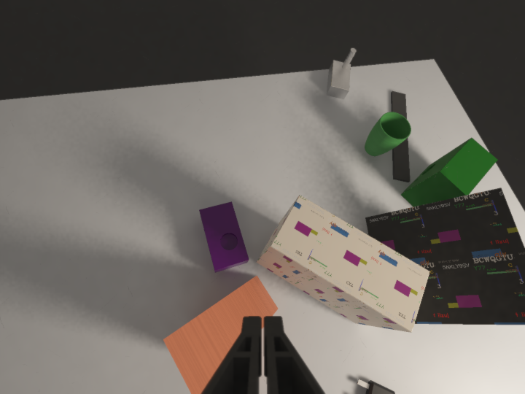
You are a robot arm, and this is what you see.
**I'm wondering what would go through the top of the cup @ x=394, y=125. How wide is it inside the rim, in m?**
0.056

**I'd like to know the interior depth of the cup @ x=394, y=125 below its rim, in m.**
0.076

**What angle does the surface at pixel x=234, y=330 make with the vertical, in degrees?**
34

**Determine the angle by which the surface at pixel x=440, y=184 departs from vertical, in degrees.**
0

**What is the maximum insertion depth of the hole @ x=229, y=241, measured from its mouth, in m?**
0.007

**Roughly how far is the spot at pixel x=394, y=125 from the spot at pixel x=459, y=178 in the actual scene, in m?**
0.149

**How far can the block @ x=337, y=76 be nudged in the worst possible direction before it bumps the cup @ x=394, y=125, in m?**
0.102

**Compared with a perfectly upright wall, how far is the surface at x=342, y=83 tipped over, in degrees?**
90

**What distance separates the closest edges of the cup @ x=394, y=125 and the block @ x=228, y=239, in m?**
0.287

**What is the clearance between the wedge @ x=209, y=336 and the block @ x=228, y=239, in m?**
0.025

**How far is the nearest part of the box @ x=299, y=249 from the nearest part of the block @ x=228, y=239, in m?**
0.014

